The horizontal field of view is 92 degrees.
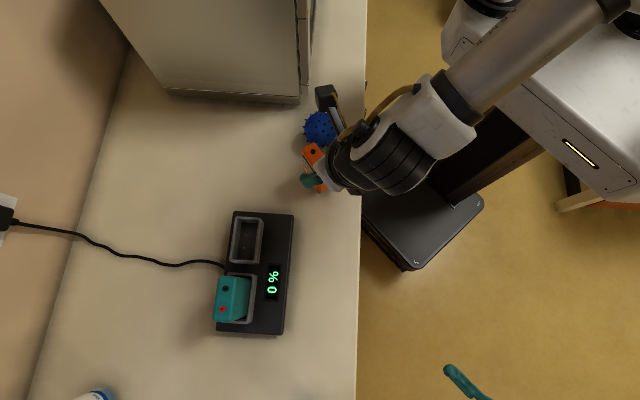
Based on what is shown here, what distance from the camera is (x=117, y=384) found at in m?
0.535

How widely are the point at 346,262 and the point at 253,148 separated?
311mm

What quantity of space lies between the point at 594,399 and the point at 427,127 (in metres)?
1.796

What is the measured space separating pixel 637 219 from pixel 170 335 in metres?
2.139

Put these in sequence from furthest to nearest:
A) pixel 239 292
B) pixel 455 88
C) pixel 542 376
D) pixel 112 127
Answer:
pixel 542 376 > pixel 112 127 > pixel 239 292 > pixel 455 88

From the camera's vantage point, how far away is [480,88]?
0.743ft

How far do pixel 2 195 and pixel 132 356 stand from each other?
330mm

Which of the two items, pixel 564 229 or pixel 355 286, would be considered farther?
pixel 564 229

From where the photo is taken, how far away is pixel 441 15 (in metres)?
1.908

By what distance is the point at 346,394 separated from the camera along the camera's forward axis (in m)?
0.539

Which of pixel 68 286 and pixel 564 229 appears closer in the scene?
pixel 68 286

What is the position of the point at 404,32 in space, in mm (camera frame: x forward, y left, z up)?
(1864, -510, 1012)

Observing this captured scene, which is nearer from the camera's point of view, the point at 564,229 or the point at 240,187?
the point at 240,187

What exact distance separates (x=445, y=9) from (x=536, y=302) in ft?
5.735

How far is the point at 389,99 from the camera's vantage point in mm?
269

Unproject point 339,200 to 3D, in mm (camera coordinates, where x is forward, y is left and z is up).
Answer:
(638, -40, -1)

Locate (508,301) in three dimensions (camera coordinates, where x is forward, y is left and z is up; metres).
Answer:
(1.438, -0.878, -0.473)

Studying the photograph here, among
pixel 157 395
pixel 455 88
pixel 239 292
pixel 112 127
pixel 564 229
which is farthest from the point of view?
pixel 564 229

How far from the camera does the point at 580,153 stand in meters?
0.445

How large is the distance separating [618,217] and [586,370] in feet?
2.535

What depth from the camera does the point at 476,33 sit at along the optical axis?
455 millimetres

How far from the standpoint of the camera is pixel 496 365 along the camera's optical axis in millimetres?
1360

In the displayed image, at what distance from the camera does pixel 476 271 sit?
1473 millimetres
